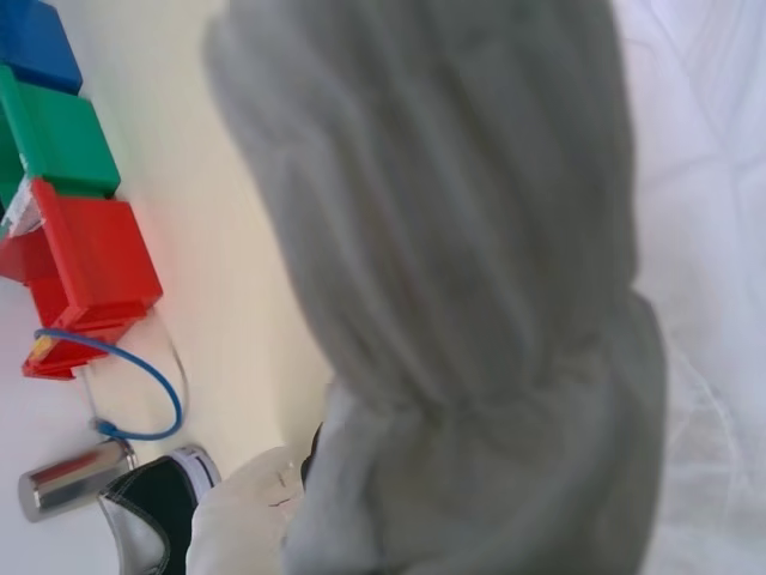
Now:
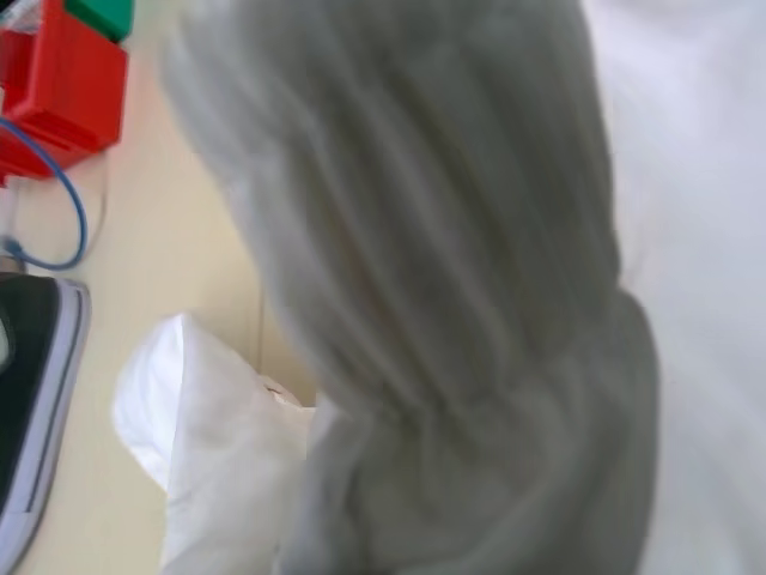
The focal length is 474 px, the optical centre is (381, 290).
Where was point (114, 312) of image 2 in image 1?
[243, 465]
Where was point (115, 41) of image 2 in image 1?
[110, 196]
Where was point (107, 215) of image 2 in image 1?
[187, 371]
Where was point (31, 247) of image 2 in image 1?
[125, 422]
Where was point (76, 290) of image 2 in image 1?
[195, 457]
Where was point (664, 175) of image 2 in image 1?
out of view
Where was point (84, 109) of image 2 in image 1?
[119, 282]
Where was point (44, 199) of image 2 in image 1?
[112, 373]
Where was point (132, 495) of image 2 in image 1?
out of view
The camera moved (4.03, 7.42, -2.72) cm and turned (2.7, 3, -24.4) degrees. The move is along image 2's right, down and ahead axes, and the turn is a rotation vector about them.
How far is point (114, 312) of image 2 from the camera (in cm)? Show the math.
In image 1: (243, 465)
Lens distortion: small
With the camera's turn undone = (243, 465) rotated by (-2.7, -3, 24.4) degrees = (146, 413)
Shift in y = 413 - 312 = 101 px
Pixels from centre = 413 - 290 = 123 px
Depth = (focal length * move down - pixels from centre * move ahead) / shift = (474 * 7.42 - 123 * (-2.72)) / 101 = (3517.08 - (-334.56)) / 101 = 3851.64 / 101 = 38.1 cm
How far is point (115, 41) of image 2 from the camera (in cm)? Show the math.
In image 1: (110, 196)
Lens distortion: small
With the camera's turn undone = (110, 196) rotated by (-2.7, -3, 24.4) degrees = (141, 106)
Shift in y = 106 - 41 = 65 px
Pixels from centre = 106 - 290 = -184 px
Depth = (focal length * move down - pixels from centre * move ahead) / shift = (474 * 7.42 - (-184) * (-2.72)) / 65 = (3517.08 - 500.48) / 65 = 3016.6 / 65 = 46.4 cm
